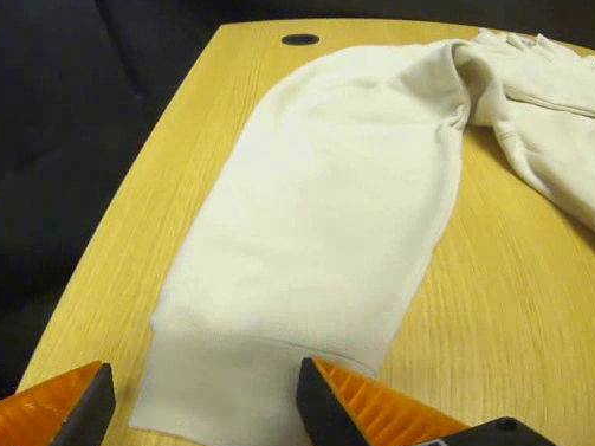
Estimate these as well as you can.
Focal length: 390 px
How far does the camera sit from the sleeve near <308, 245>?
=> 19.9 cm.
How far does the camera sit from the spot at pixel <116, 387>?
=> 14.0 cm.
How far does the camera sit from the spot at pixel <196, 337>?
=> 15.8 cm.
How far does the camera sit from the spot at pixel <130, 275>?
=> 18.6 cm.
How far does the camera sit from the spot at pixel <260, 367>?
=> 15.1 cm.
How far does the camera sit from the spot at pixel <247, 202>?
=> 22.1 cm.
